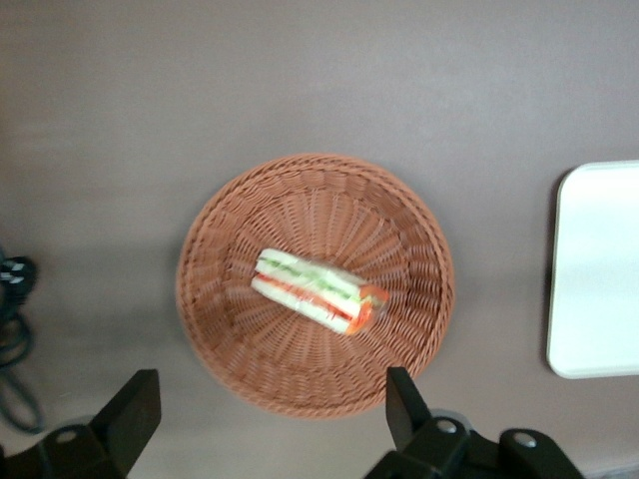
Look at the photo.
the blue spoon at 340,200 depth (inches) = Can't see any blue spoon.
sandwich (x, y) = 318,290
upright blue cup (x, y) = Not found.
